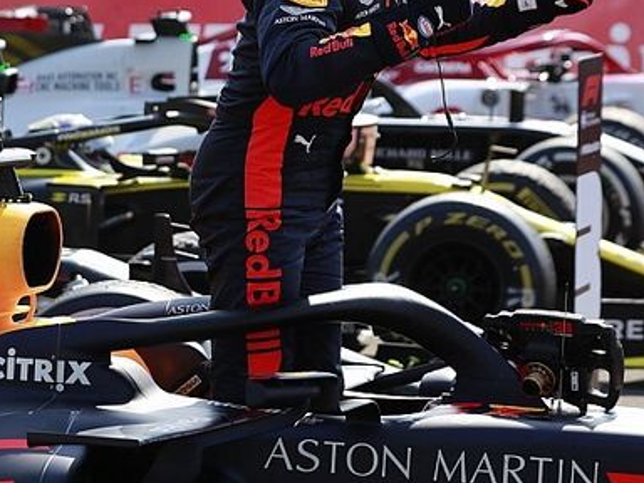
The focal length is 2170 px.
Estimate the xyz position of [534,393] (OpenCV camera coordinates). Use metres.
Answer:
(0.43, 0.31, 4.42)

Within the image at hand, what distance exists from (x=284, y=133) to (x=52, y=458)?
828 millimetres

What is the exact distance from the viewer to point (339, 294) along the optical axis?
14.8 ft

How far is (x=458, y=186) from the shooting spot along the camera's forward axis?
9713 mm

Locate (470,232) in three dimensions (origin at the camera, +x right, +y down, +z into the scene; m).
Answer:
(0.57, -0.04, 8.47)

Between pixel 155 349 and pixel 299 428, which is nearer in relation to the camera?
pixel 299 428

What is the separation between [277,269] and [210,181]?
249 millimetres

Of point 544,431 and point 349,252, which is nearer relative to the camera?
point 544,431

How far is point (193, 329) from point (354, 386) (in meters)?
0.57

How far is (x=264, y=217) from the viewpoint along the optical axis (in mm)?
4534

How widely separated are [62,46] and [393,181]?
372cm

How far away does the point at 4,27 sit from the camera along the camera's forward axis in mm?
13131

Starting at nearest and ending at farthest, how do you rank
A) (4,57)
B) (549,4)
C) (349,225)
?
(549,4) → (349,225) → (4,57)

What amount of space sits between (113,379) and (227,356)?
0.25 m

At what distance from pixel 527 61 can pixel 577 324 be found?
12501 millimetres

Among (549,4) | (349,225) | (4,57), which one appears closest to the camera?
(549,4)

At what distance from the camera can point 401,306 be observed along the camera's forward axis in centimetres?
446

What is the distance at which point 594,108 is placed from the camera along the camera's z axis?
26.3 feet

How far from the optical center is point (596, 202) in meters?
8.21

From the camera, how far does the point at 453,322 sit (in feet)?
14.6

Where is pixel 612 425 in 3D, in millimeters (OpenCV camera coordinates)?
(557, 353, 4228)

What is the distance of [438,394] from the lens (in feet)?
15.4
